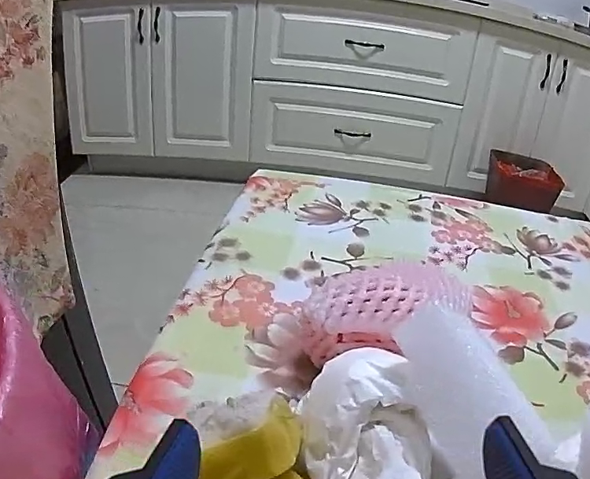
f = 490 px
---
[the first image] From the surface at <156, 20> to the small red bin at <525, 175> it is 1.4 metres.
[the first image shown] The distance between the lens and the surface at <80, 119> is 1.8 metres.
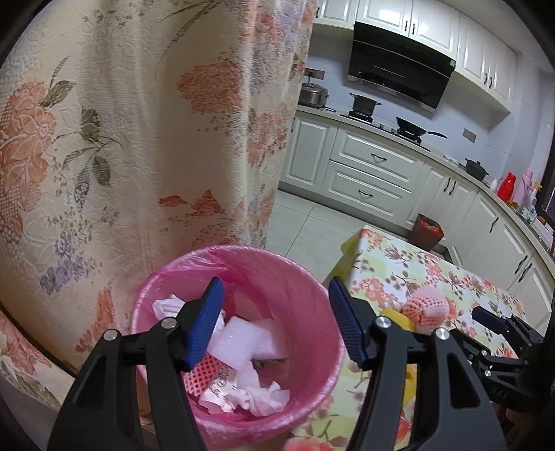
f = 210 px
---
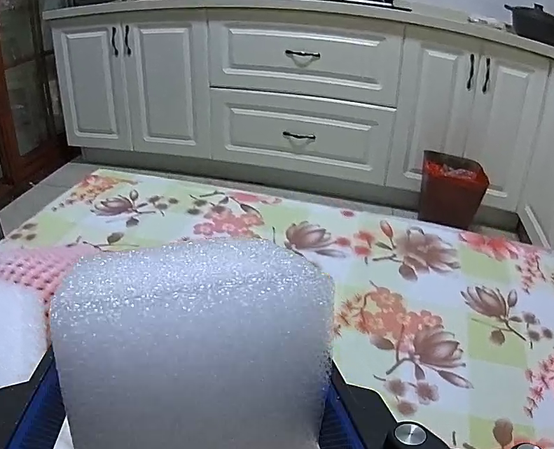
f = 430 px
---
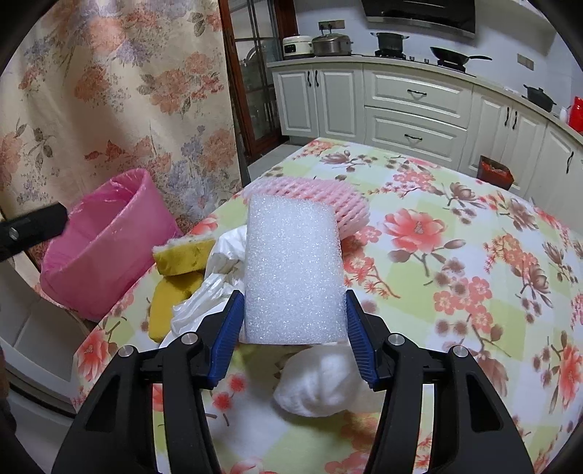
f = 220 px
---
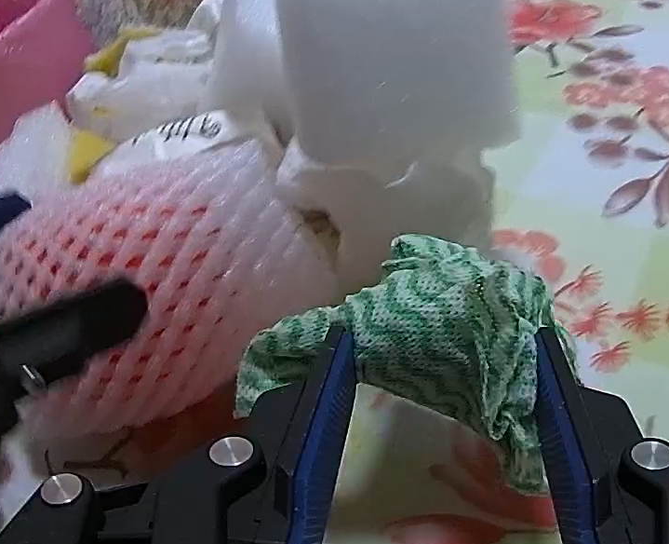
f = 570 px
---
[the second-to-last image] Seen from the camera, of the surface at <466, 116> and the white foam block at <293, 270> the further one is the surface at <466, 116>.
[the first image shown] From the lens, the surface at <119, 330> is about 1.2 metres away.
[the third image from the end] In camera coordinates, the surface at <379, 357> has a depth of 0.3 metres.
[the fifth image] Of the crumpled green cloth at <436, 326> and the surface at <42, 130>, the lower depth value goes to the crumpled green cloth at <436, 326>.
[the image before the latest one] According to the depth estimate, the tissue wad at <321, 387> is 0.1 metres from the camera.
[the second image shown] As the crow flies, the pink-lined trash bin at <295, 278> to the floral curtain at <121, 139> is 0.3 metres.
